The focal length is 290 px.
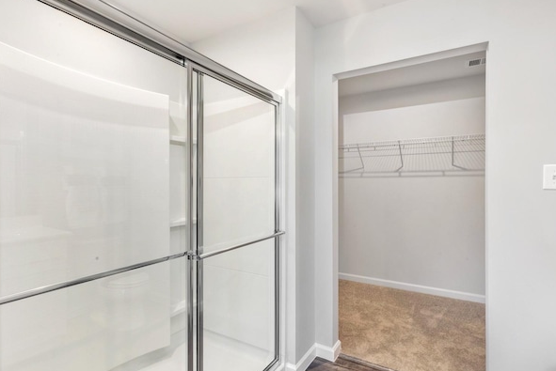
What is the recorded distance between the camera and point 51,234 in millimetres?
1083

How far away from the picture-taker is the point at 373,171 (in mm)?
3590

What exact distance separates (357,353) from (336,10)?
2442 mm

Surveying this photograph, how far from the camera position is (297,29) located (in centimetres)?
194

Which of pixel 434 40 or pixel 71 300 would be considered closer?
pixel 71 300

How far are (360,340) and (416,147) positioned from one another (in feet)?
7.04

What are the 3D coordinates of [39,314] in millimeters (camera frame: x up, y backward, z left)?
(-467, -1079, 864)

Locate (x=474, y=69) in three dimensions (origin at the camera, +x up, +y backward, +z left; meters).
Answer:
(1.13, -2.83, -1.91)

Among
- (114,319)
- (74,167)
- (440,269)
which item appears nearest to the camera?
(74,167)

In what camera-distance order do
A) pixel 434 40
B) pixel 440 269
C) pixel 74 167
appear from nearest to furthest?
pixel 74 167
pixel 434 40
pixel 440 269

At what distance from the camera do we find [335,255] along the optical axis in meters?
2.15

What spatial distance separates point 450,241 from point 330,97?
2214 millimetres

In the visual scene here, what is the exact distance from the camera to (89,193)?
1146mm

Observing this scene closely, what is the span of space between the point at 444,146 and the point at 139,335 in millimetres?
3257

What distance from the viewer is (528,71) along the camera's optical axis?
1518 millimetres

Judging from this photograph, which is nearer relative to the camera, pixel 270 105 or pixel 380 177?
pixel 270 105

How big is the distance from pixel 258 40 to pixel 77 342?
199 centimetres

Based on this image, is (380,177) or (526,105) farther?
(380,177)

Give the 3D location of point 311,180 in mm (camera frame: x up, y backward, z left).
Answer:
(34, -2127, -247)

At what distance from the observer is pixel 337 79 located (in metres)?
2.16

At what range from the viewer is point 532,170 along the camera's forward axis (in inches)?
59.6

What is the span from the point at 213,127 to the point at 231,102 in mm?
226

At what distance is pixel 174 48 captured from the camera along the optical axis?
1223 mm
